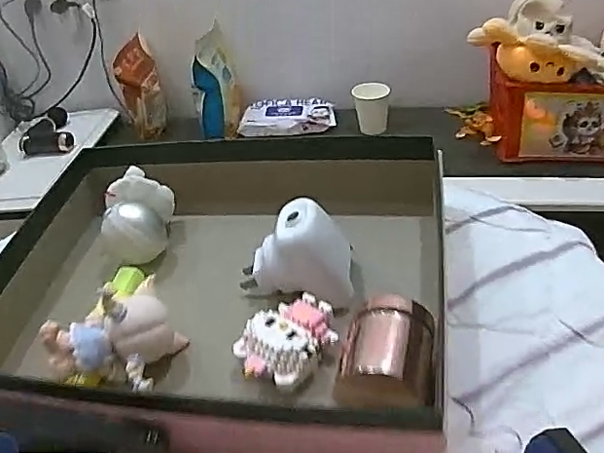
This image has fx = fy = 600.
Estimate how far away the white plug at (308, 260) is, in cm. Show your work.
Actual size ≈ 5.1 cm
Opposite edges: (302, 292), (320, 206)
Apparent size = √((320 - 302)² + (292 - 206)²) = 88 px
Depth = focal length × actual size / apparent size = 600 × 5.1 / 88 = 34.8 cm
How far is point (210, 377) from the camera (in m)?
0.336
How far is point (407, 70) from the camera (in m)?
1.180
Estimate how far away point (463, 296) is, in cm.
35.3
